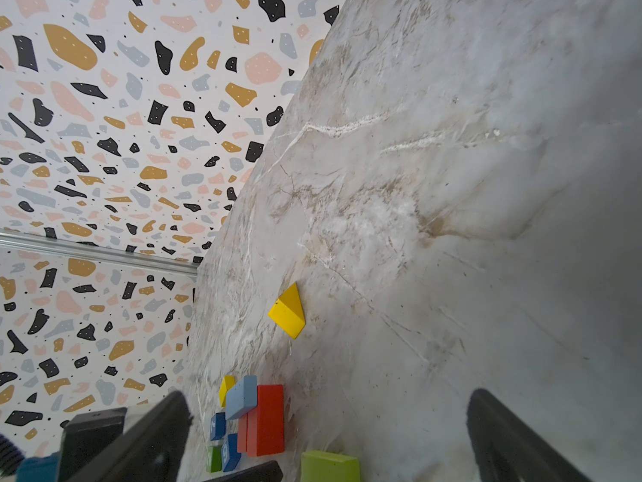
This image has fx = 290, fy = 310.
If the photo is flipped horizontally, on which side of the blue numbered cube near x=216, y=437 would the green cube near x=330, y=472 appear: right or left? Left.
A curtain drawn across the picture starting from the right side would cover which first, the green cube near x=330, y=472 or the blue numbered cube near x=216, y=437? The green cube.
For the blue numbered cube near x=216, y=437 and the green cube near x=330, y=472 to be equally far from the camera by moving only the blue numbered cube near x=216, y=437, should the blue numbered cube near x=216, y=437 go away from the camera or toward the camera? Toward the camera.
